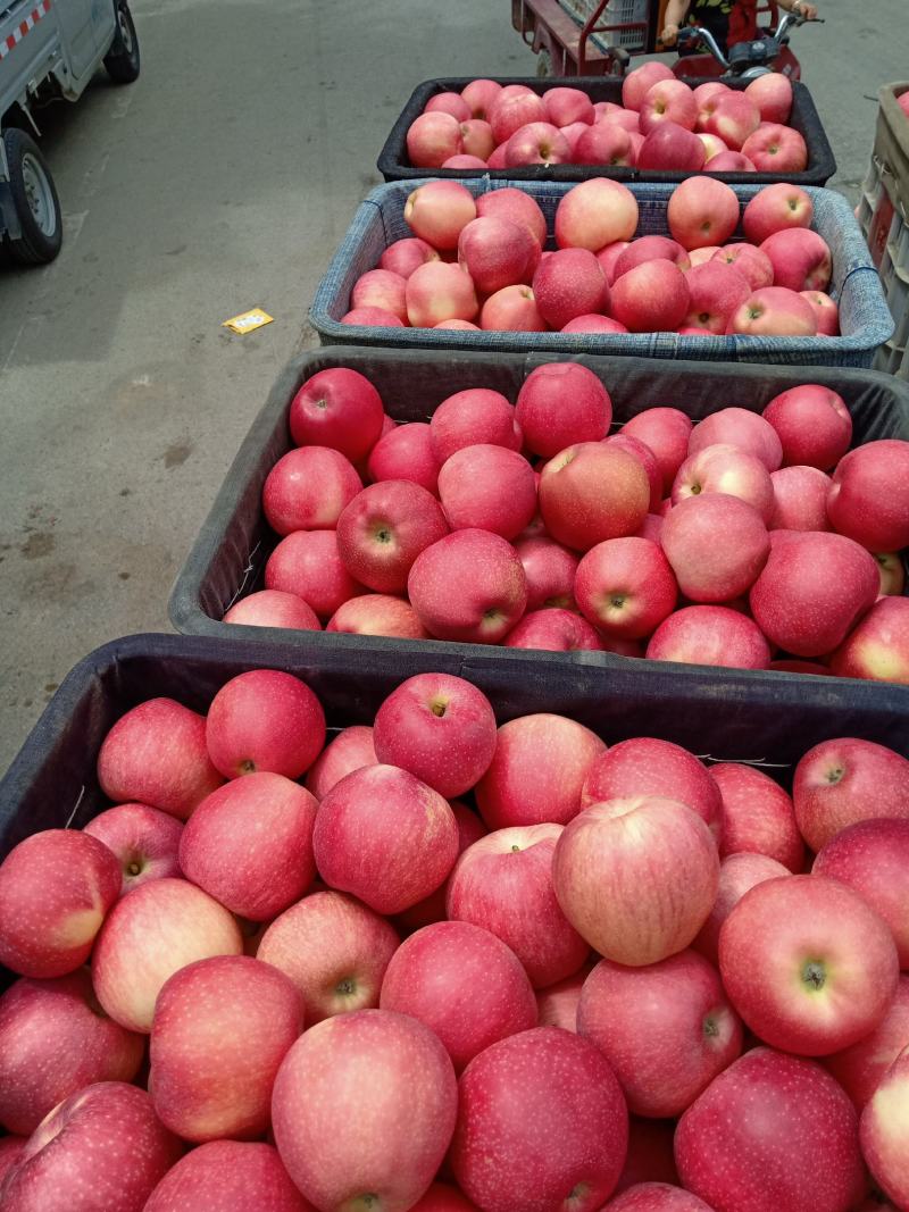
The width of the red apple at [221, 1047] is 6.8 cm.
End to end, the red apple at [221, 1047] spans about 9.9 cm.
